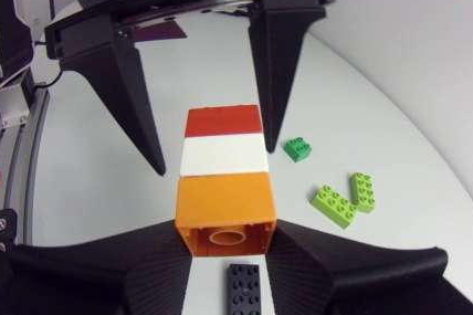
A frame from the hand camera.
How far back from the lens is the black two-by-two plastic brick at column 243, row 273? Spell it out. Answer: nine inches
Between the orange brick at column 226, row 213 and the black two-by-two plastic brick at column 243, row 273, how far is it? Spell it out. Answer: eight inches
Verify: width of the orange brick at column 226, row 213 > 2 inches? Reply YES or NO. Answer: NO
